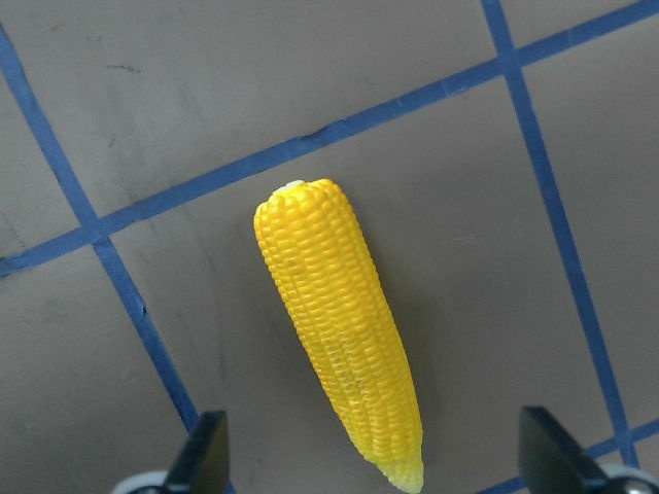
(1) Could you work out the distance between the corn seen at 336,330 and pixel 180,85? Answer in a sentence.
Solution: The segment joining the corn seen at 336,330 and pixel 180,85 has a length of 149 mm.
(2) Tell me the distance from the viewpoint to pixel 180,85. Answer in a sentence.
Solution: As far as I can tell, pixel 180,85 is 247 mm from the camera.
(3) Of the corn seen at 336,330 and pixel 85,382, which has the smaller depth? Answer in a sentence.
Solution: In the depth comparison of the corn seen at 336,330 and pixel 85,382, the closer one is the corn seen at 336,330.
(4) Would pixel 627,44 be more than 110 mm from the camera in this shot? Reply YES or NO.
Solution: YES
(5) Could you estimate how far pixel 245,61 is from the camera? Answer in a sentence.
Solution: The estimated depth of pixel 245,61 from the camera is 246 mm.
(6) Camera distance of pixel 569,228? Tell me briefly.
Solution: Along the camera's viewing axis, pixel 569,228 is 272 mm out.
